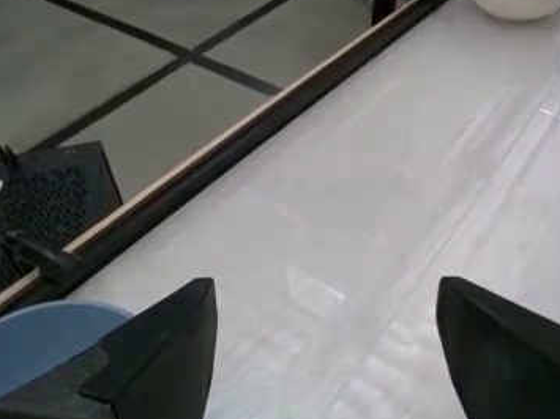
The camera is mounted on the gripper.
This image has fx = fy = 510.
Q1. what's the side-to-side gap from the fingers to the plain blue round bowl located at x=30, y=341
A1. left: 16.6 centimeters

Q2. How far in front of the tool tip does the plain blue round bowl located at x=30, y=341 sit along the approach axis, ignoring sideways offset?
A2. 17.4 centimeters

